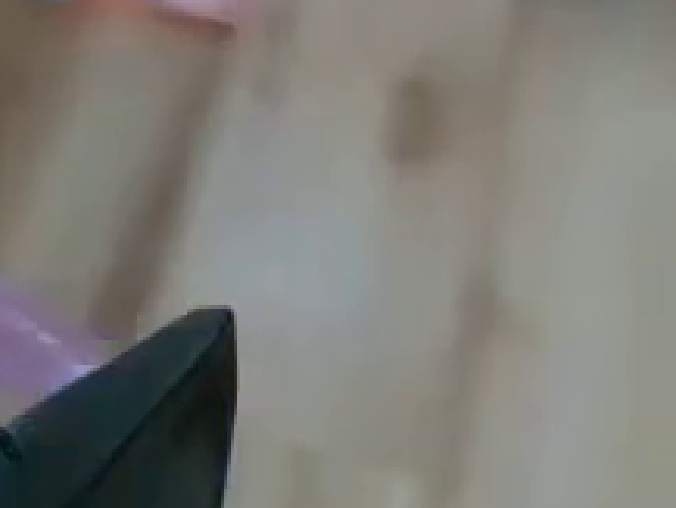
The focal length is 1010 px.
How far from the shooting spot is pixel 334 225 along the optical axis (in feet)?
1.045

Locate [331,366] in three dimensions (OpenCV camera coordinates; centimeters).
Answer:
(-0.1, 3.3, 30.6)

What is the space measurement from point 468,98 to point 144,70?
0.352 ft

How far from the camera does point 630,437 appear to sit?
31.3 cm

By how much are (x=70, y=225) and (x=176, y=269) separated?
0.111 ft

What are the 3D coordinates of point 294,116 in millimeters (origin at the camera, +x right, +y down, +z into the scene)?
(-14, -45, 327)

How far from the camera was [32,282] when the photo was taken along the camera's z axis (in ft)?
0.982

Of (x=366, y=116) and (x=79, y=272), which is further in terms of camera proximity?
(x=366, y=116)

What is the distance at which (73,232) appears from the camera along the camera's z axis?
30.5cm

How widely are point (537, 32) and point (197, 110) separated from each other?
0.123 meters

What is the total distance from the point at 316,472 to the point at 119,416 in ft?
0.731

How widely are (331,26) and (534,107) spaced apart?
0.074m

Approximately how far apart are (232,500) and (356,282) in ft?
0.243

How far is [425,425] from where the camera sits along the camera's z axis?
0.305 metres

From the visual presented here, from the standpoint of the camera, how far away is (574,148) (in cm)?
34.0

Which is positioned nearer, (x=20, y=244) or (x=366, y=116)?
(x=20, y=244)

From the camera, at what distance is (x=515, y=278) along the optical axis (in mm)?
323

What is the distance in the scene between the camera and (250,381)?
11.84 inches

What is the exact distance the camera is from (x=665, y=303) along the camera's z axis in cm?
32.8

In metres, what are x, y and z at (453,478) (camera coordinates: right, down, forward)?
(0.034, 0.066, 0.302)
